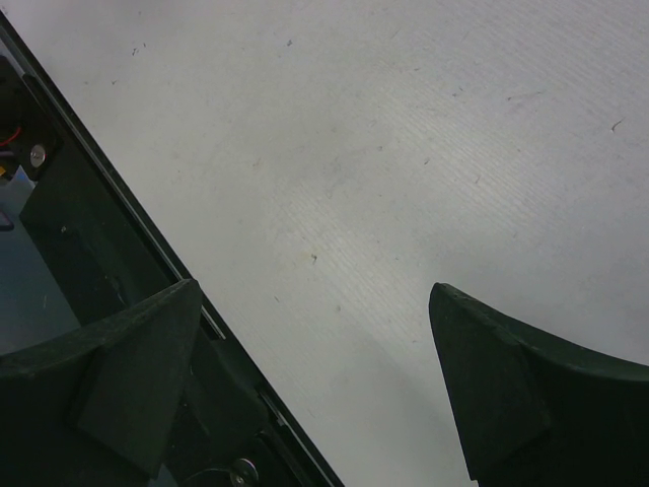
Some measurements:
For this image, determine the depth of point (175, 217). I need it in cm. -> 39.7 centimeters
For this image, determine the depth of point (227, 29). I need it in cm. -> 38.0 centimeters
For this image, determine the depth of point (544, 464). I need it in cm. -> 7.6 centimeters
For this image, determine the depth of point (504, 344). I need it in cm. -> 9.0 centimeters
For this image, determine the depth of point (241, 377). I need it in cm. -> 35.9 centimeters
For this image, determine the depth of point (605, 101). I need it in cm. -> 24.8 centimeters
